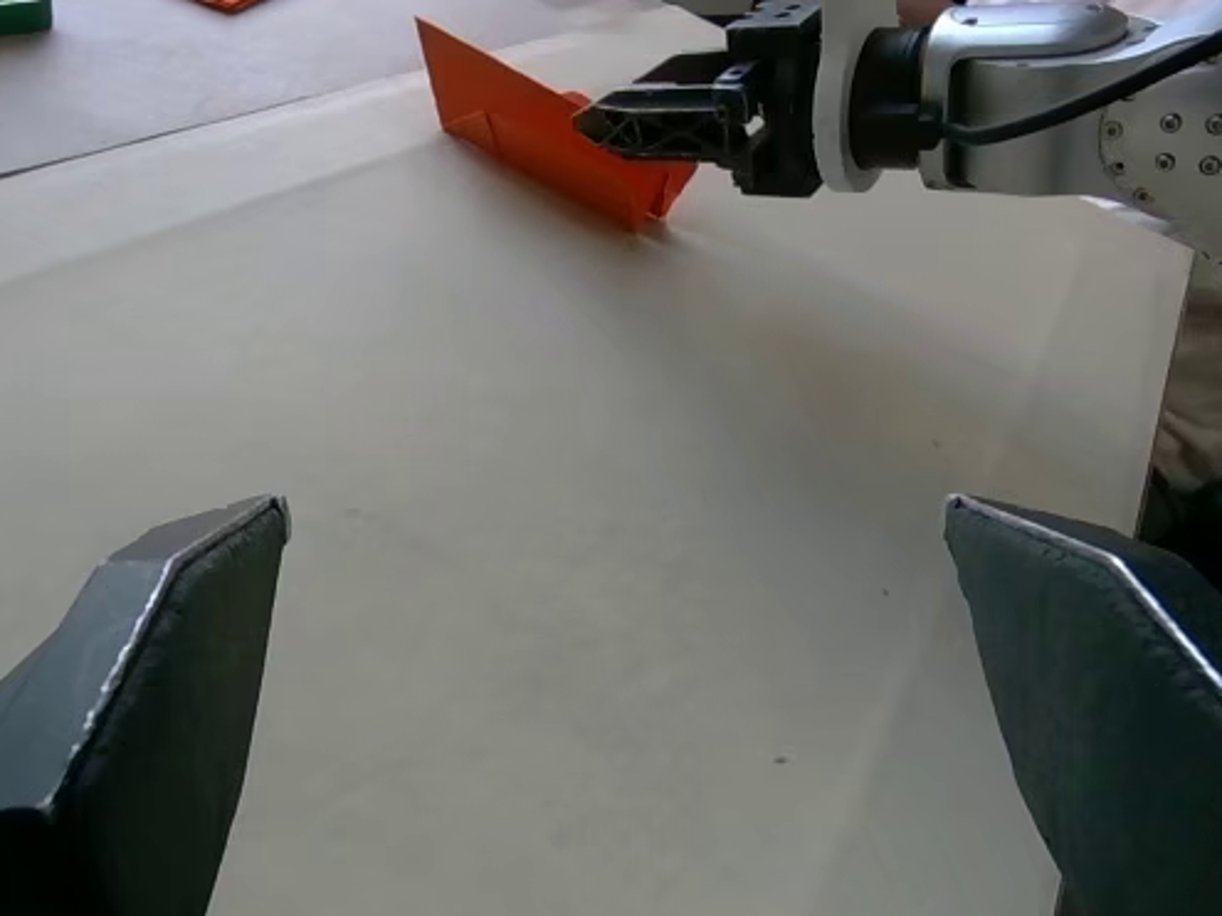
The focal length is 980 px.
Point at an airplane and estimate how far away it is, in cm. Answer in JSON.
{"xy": [544, 124], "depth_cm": 40.8}
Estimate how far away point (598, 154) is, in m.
0.401
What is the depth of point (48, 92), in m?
0.392
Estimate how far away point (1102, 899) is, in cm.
7.4
